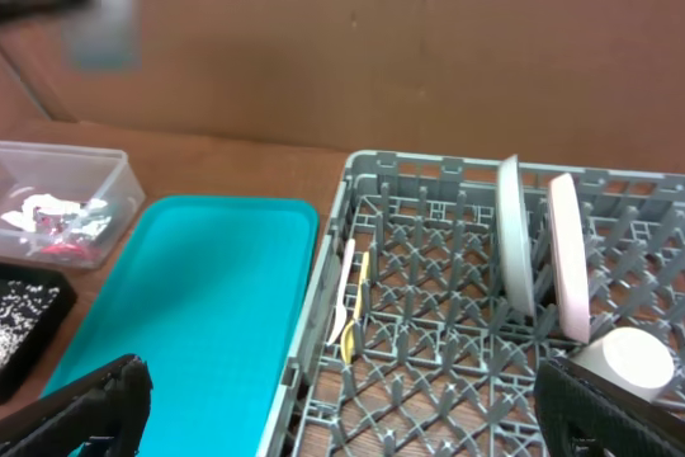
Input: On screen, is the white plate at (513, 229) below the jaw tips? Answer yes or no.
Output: No.
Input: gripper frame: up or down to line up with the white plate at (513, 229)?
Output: Down.
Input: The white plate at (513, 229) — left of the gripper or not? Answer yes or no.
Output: No.
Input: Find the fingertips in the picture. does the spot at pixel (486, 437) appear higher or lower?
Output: Lower.
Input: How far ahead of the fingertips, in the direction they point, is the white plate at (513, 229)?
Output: 28.4 centimeters.
